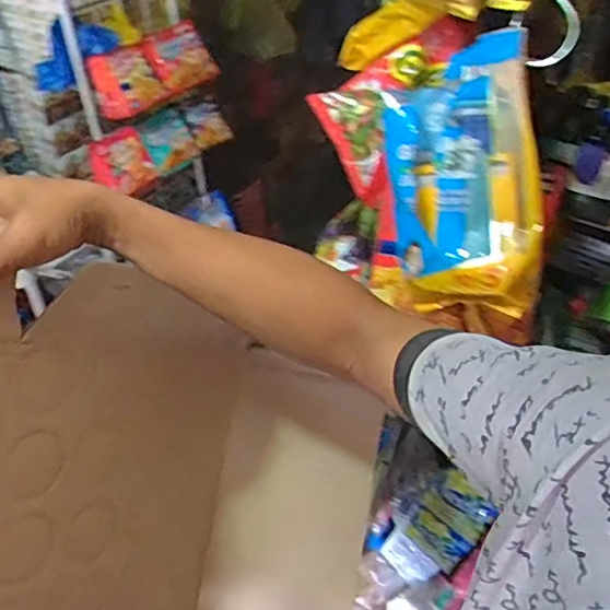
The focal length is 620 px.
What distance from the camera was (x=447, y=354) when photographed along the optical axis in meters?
0.387

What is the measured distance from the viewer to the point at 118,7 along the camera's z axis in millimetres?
1293

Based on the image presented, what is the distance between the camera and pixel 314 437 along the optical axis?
682 mm

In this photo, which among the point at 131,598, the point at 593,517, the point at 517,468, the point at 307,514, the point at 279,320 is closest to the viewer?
the point at 593,517

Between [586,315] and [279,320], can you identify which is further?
[586,315]

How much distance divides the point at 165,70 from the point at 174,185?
357mm

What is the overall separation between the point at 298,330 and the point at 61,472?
0.234m

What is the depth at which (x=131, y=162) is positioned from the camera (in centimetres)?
136.7

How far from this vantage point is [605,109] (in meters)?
0.554

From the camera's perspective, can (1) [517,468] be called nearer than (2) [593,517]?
No

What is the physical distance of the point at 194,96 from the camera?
1.453 meters

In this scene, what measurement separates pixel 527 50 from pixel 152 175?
1077 mm

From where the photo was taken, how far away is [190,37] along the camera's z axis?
1346mm

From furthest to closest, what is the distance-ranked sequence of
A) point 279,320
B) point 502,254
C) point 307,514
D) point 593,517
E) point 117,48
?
point 117,48
point 307,514
point 502,254
point 279,320
point 593,517

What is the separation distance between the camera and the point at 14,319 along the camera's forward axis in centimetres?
43.9

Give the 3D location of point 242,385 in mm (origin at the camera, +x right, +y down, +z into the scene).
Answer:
(-68, 87, 668)

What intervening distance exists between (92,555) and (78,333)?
0.688 feet

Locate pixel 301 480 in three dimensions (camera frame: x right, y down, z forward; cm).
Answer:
(-0.4, 19.4, 68.3)

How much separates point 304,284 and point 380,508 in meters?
0.703

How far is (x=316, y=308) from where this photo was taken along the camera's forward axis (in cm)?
46.0

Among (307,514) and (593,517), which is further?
(307,514)

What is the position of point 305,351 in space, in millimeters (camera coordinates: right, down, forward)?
(0, 36, 473)

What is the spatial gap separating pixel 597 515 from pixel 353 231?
0.434 metres
